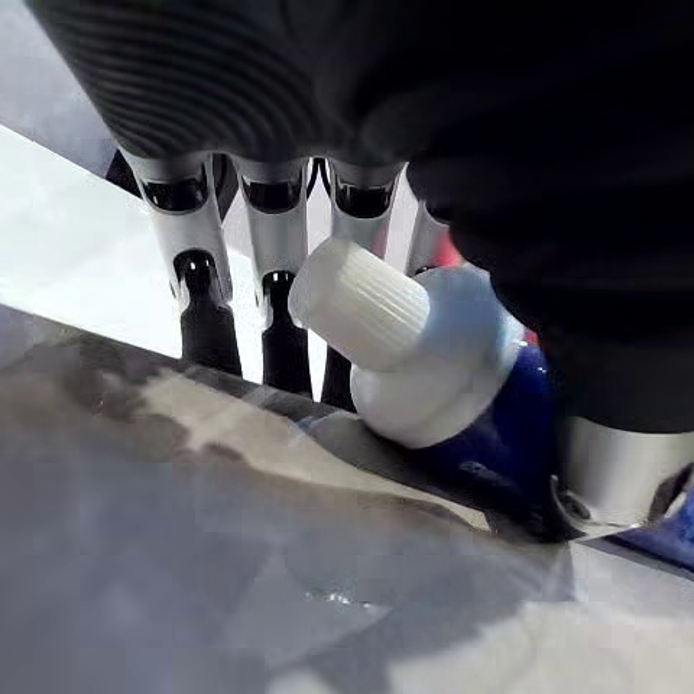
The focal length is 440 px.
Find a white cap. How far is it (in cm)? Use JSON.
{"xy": [349, 297], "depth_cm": 7.5}
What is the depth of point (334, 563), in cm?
7.5
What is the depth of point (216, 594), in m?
0.064
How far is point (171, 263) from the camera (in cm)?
11.4
